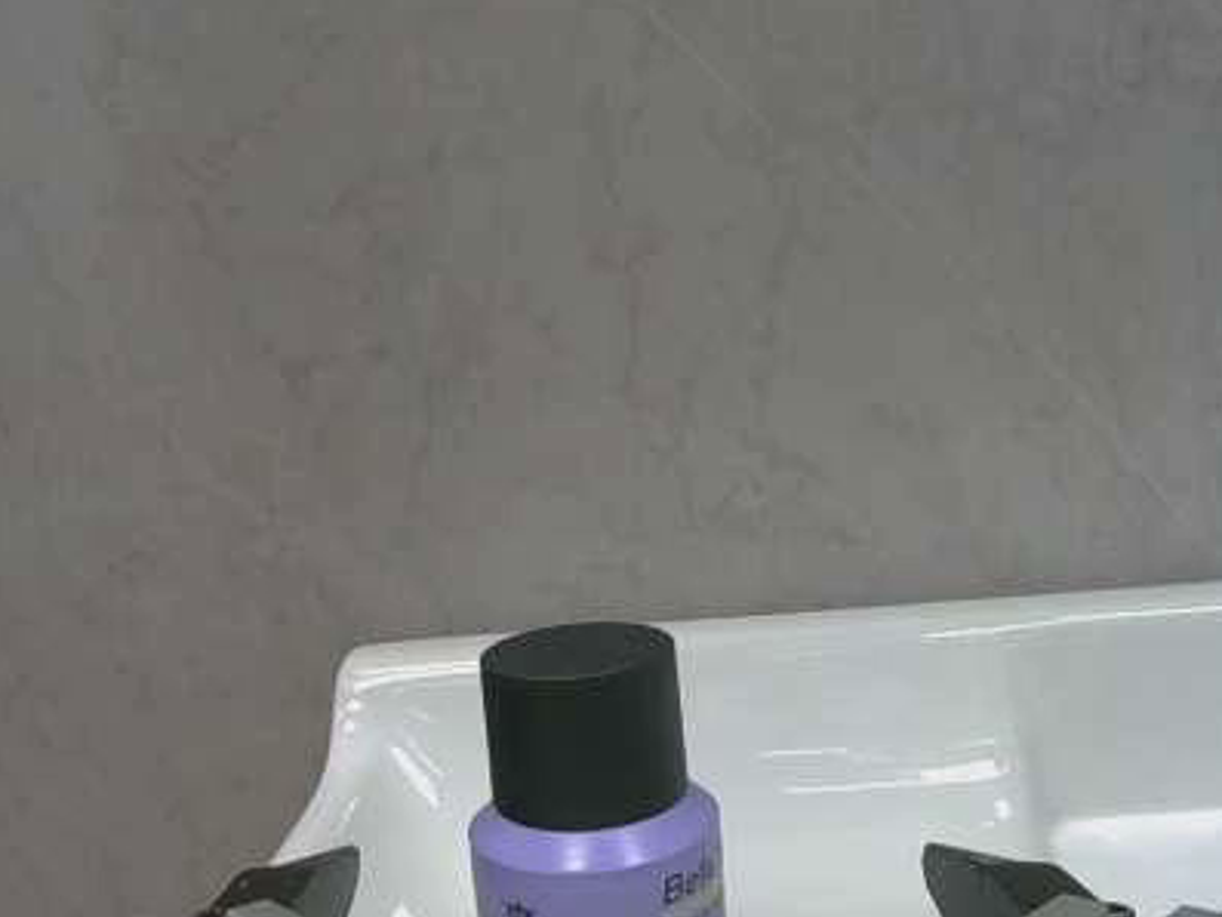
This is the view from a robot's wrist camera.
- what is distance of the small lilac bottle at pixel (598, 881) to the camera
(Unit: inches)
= 7.8
